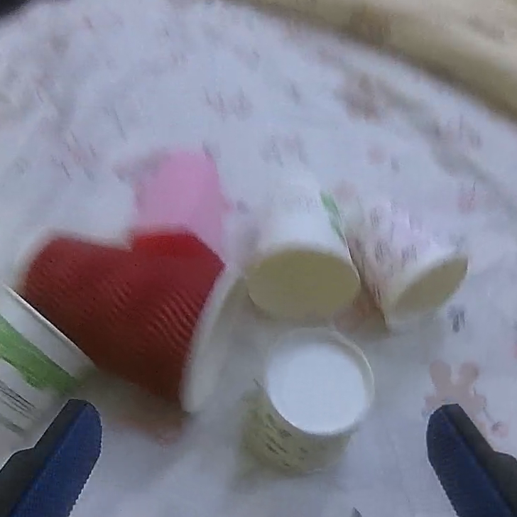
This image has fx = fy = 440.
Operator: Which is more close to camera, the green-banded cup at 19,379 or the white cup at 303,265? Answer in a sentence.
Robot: Depth-wise, of the green-banded cup at 19,379 and the white cup at 303,265, the nearer is the green-banded cup.
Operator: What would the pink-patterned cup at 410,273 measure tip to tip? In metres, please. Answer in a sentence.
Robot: In the real world, the longest dimension of the pink-patterned cup at 410,273 is about 0.085 metres.
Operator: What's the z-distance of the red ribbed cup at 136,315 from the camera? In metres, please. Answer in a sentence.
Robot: The picture puts the red ribbed cup at 136,315 at a depth of 0.214 metres.
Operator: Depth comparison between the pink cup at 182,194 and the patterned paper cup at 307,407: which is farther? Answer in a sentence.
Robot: Looking at the pink cup at 182,194 and the patterned paper cup at 307,407, the one further back is the pink cup.
